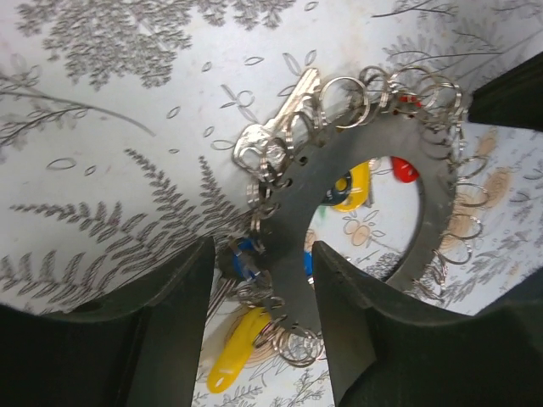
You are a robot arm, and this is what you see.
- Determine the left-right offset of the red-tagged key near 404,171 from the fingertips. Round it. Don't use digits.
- right: eight centimetres
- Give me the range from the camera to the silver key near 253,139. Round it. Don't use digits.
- fourteen centimetres
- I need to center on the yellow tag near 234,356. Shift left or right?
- left
